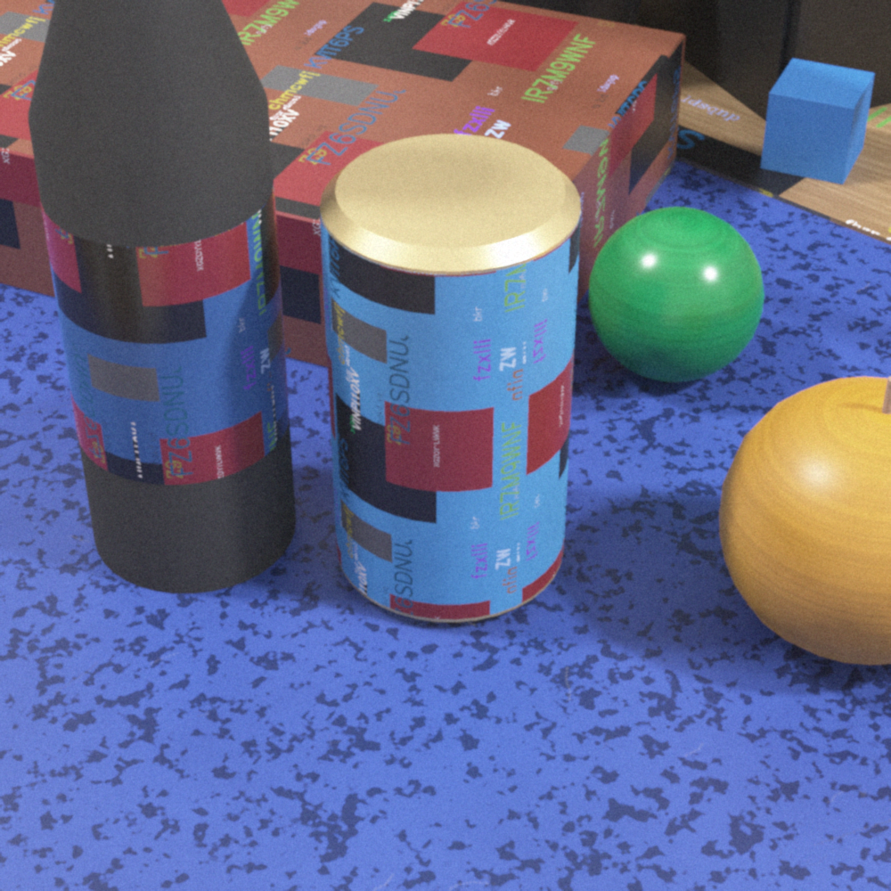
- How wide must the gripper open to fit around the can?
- around 6.4 centimeters
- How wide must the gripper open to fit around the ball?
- around 5.6 centimeters
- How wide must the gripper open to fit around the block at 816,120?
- around 4.0 centimeters
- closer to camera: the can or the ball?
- the can
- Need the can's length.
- around 13.3 centimeters
